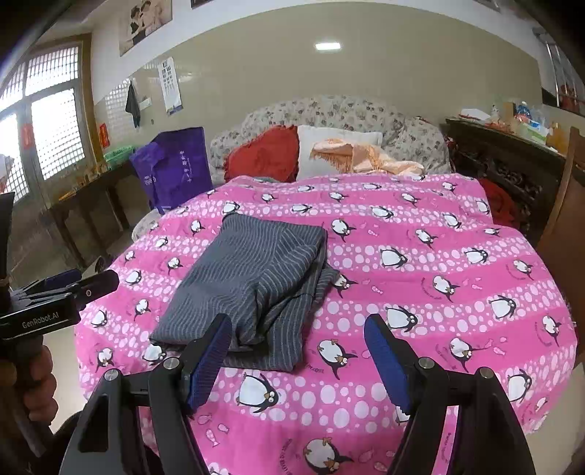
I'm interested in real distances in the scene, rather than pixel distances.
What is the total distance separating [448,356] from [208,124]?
1851 millimetres

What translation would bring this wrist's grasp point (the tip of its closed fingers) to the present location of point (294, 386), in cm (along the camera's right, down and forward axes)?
(-0.1, 11.7, 11.3)

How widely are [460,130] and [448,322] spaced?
1.235 meters

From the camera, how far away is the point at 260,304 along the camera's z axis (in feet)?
0.888

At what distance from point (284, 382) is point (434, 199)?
55.1cm

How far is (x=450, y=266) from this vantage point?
36.0cm

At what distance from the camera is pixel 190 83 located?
1.201m

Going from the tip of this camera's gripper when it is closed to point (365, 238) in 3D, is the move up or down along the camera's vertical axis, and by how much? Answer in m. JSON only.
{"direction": "up", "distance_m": 0.078}

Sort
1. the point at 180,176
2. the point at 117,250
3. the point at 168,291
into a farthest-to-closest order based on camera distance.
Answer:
1. the point at 117,250
2. the point at 180,176
3. the point at 168,291

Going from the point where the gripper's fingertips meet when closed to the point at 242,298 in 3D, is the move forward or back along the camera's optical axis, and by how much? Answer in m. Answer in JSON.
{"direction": "forward", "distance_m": 0.136}

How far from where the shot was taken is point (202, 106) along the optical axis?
4.313 ft

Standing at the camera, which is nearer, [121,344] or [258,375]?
[258,375]

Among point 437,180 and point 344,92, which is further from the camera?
point 344,92

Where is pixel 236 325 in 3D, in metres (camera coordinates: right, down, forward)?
(-0.063, 0.072, 0.230)

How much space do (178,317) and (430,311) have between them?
0.378 m

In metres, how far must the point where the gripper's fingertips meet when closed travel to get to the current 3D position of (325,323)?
0.201

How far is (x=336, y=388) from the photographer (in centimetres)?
23.6

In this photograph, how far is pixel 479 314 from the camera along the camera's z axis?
0.264m

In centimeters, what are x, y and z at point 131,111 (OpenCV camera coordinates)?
(-153.8, -138.1, 135.7)

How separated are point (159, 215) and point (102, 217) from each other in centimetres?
206.5

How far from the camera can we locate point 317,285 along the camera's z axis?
339mm

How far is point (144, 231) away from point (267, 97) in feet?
3.728

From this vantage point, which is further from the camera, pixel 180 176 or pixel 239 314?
pixel 180 176

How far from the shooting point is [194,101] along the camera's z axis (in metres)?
1.294

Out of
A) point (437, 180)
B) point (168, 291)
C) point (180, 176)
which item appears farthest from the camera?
point (180, 176)

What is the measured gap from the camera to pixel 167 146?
712 mm

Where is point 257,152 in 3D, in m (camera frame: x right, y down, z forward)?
(-0.178, -0.518, 1.006)
